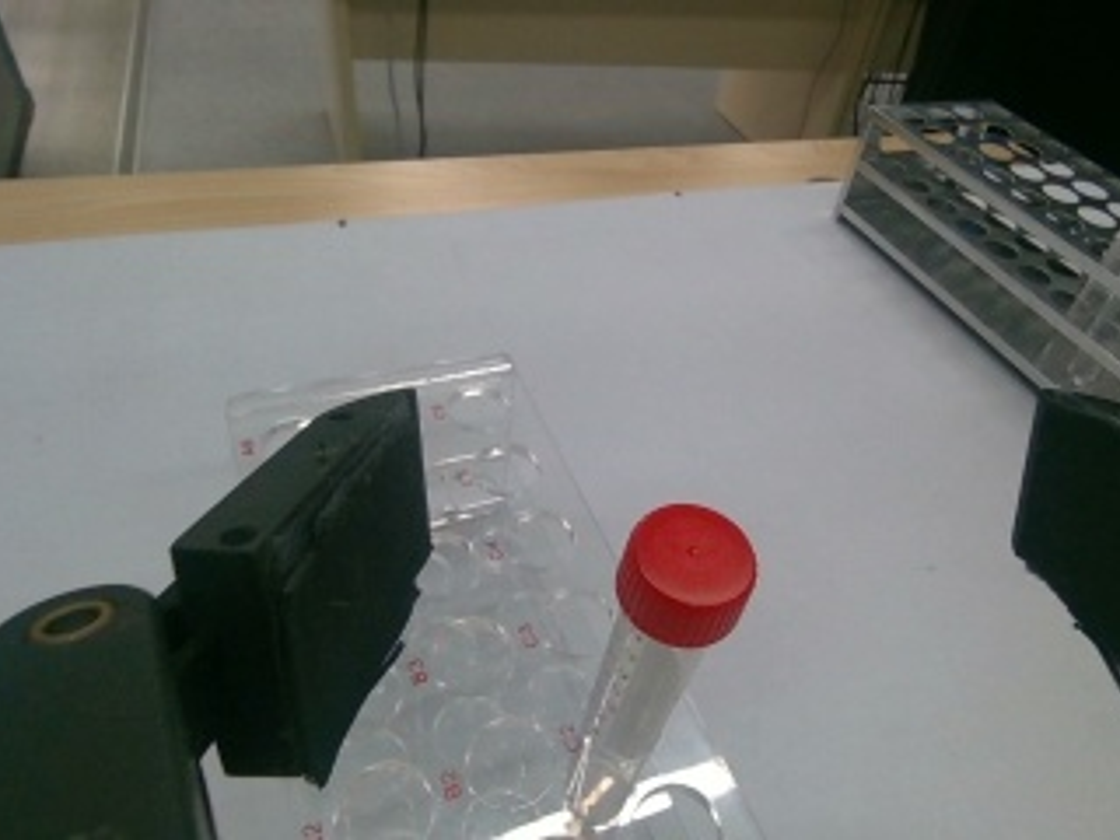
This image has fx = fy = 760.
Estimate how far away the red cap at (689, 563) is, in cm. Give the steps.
Actual size ~ 2.2 cm
Endpoints: (658, 638), (712, 512)
Size in pixels = sqrt((712 - 658)**2 + (638 - 512)**2) = 137 px
Distance from the camera = focal length * actual size / size in pixels = 760 * 2.2 / 137 = 12.2 cm
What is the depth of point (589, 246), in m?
0.415
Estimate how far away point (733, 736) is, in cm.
23.0
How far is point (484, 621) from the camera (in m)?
0.169
